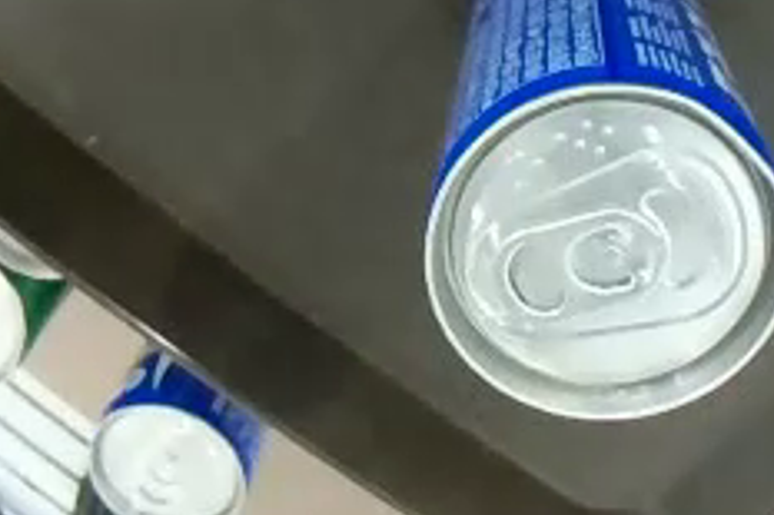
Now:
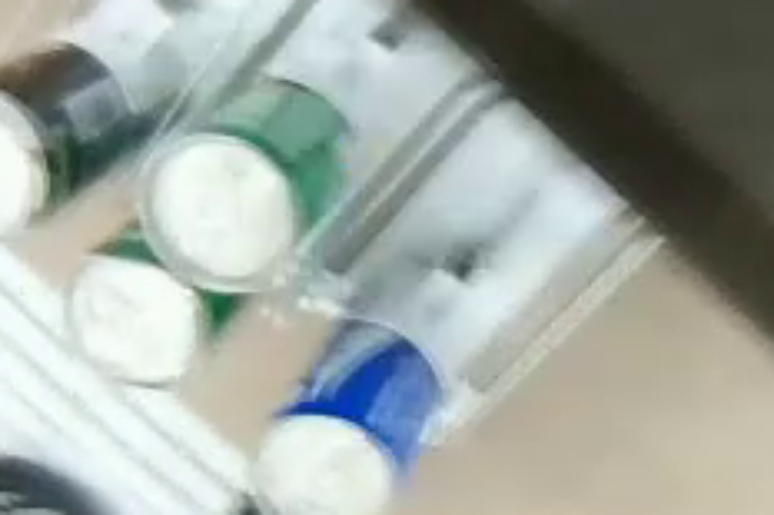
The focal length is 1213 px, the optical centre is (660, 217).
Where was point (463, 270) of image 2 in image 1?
hidden
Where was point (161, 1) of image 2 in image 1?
out of view
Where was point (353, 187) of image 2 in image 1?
hidden
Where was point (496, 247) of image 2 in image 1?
hidden
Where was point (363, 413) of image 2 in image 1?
[204, 397]
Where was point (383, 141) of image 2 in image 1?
hidden
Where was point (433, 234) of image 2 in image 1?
hidden
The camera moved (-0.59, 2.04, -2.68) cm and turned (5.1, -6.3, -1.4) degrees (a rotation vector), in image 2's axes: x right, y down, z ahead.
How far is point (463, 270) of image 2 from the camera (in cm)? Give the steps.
In image 1: hidden, so can't triangulate
Depth ≈ 49.7 cm
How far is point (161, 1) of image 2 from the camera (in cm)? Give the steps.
In image 1: out of view, so can't triangulate
Depth ≈ 45.8 cm
